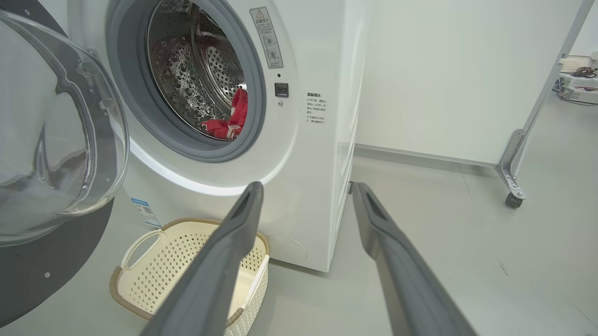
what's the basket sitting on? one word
Floor

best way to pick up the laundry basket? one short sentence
Grip it by the handle or rim and lift it slowly.

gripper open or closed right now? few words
Open, fingers apart

Which is the closer of the two, the basket @ (140, 285) or the machine @ (308, 154)? Answer in a sentence.
The machine is nearer the lens.

